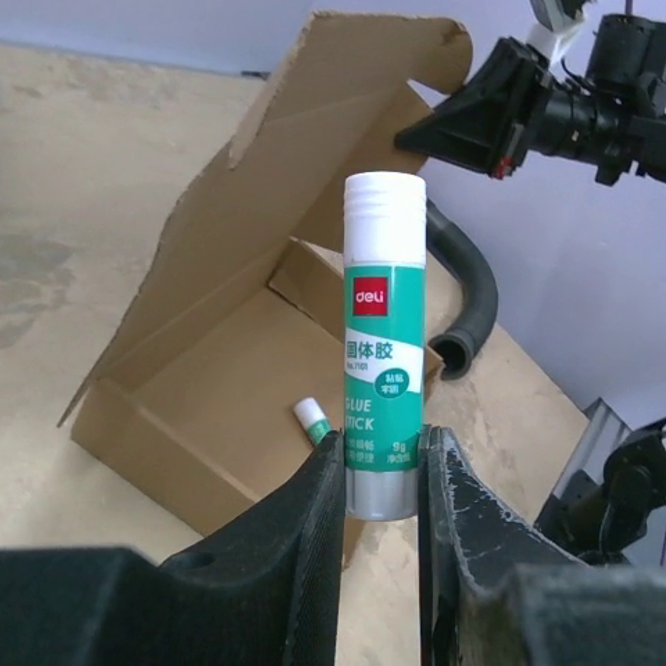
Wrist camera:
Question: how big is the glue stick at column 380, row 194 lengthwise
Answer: 0.077 m

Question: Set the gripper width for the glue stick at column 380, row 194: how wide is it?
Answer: 0.018 m

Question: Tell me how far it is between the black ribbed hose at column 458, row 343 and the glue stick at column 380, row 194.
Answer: 0.522 m

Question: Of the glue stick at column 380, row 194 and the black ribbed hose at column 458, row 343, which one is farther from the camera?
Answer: the black ribbed hose

